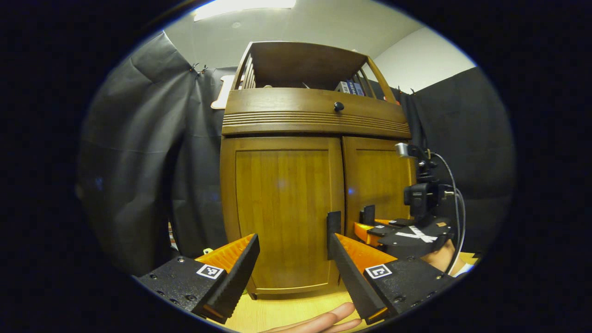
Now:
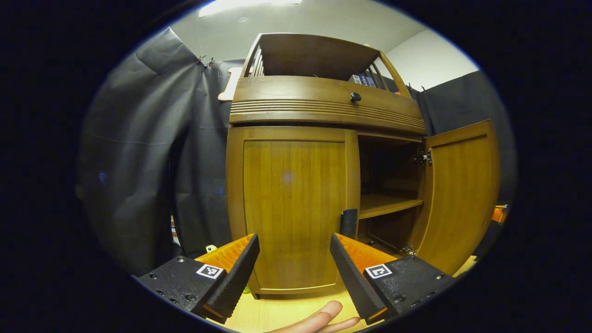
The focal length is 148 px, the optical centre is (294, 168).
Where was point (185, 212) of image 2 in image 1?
[182, 218]
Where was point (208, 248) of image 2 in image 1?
[205, 251]
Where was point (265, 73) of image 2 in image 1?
[256, 81]
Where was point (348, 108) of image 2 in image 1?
[332, 118]
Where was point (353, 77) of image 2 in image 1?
[341, 83]
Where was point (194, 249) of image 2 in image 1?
[192, 252]
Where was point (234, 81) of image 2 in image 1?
[226, 90]
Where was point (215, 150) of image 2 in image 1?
[209, 157]
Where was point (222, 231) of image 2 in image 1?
[217, 235]
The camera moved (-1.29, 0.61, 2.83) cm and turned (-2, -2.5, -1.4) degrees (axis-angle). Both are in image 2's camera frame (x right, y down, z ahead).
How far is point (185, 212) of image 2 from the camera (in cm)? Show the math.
Same point in image 1: (182, 218)
Lens distortion: too large to triangulate
Depth by eye: about 50.8 cm
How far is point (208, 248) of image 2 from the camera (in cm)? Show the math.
Same point in image 1: (205, 251)
Lens distortion: too large to triangulate
Depth by eye: about 34.9 cm
